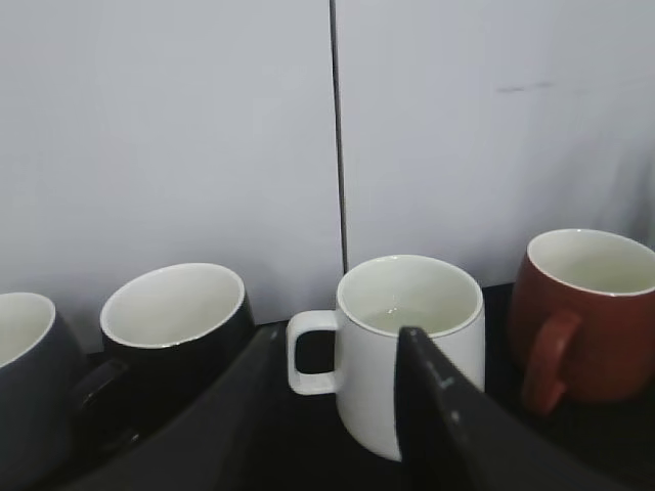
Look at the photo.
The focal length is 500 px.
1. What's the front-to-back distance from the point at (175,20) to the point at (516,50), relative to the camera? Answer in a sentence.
The point at (516,50) is farther from the camera than the point at (175,20) by 5.8 cm.
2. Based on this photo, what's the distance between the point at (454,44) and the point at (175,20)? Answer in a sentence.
The 3D distance between the point at (454,44) and the point at (175,20) comes to 18.8 cm.
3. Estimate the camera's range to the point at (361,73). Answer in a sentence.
The distance from the camera to the point at (361,73) is 35.2 cm.
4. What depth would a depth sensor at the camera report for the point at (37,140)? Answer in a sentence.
Measured from the camera, the point at (37,140) is 33.5 cm away.
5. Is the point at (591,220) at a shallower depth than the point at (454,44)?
no
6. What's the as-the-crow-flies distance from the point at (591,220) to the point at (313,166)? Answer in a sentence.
The point at (313,166) lies at a distance from the point at (591,220) of about 25.8 cm.
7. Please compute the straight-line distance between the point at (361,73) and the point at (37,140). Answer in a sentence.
Going straight from the point at (361,73) to the point at (37,140) covers 22.2 cm.
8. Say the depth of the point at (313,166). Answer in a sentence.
Measured from the camera, the point at (313,166) is 37.9 cm away.
